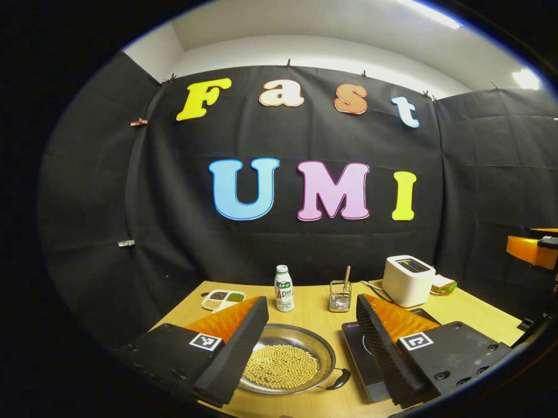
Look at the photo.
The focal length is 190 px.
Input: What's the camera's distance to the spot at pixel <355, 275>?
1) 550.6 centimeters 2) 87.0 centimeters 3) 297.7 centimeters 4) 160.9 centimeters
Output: 2
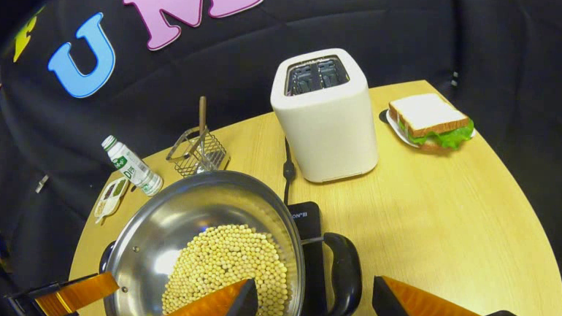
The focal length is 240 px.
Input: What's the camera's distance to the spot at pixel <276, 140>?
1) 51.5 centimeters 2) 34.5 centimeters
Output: 1
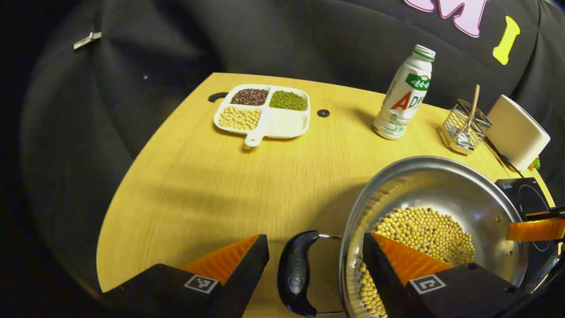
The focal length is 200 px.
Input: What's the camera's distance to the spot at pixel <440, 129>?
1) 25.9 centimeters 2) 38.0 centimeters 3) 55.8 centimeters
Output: 2
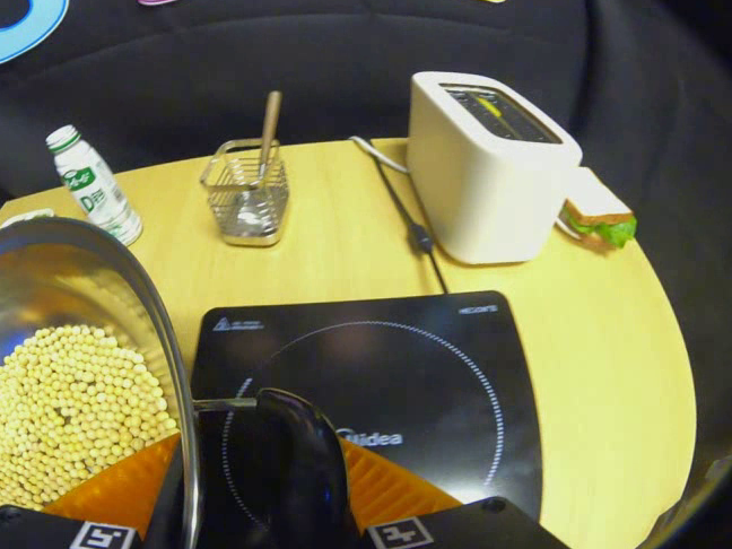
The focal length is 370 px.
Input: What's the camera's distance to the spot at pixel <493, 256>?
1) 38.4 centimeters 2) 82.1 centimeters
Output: 1
